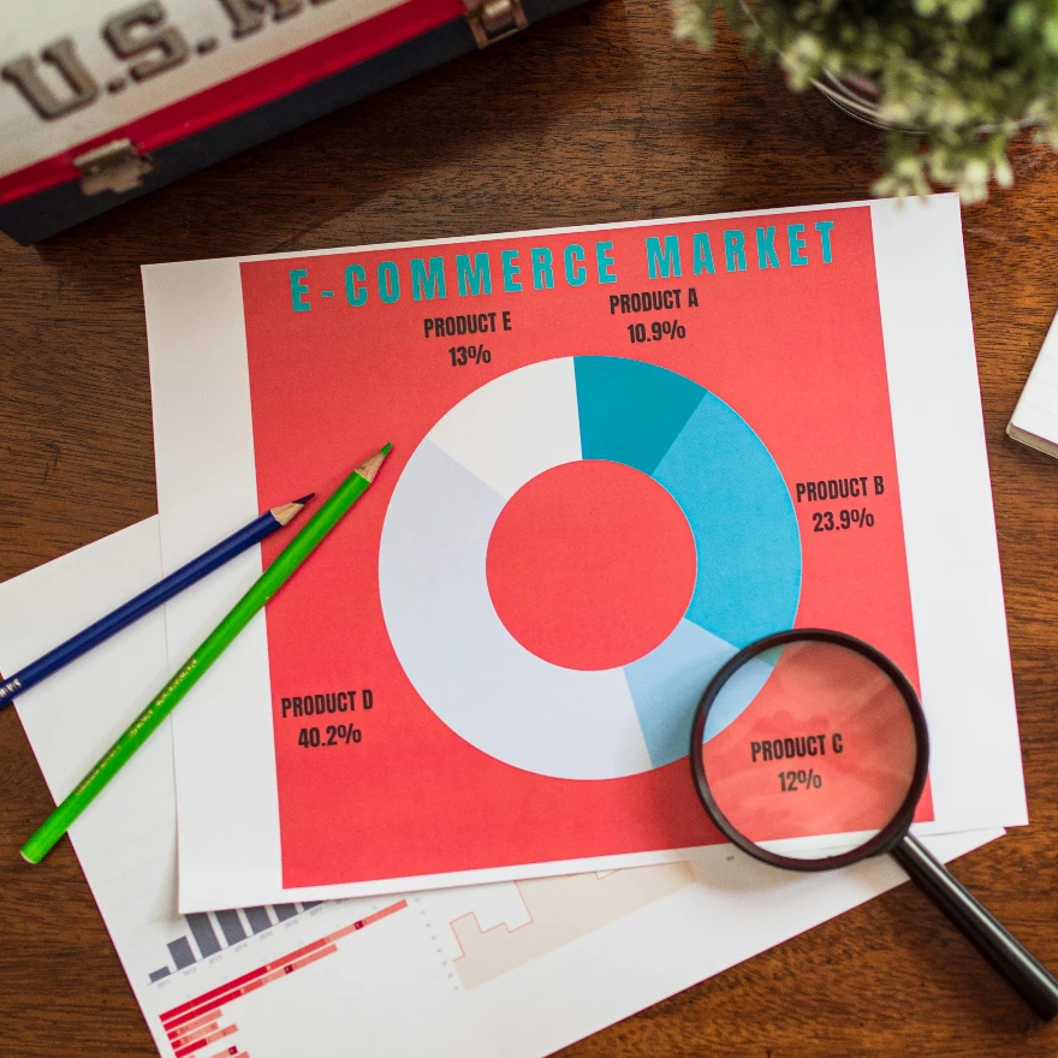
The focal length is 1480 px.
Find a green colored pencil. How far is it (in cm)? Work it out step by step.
Pixel: (206, 659)
Edge pixels: (24, 857), (391, 446)
Size in the image = √((391 − 24)² + (857 − 446)²) = 551 px
Physical size ≈ 17.9 cm
Distance from the camera = focal length × physical size / size in the image = 1480 × 17.9 / 551 = 48.1 cm
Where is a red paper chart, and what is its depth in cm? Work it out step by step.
Pixel: (560, 528)
Edge pixels: (283, 880), (851, 208)
Size in the image = √((851 − 283)² + (880 − 208)²) = 880 px
Physical size ≈ 29.0 cm
Distance from the camera = focal length × physical size / size in the image = 1480 × 29.0 / 880 = 48.8 cm
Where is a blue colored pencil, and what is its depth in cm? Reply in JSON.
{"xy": [65, 652], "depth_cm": 48.2}
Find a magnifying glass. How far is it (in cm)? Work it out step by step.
Pixel: (836, 778)
Edge pixels: (727, 665), (1057, 1014)
Size in the image = √((1057 − 727)² + (1014 − 665)²) = 480 px
Physical size ≈ 15.5 cm
Distance from the camera = focal length × physical size / size in the image = 1480 × 15.5 / 480 = 47.8 cm
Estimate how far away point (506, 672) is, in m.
0.485
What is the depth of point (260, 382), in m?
0.489
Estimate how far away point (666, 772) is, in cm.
48.3
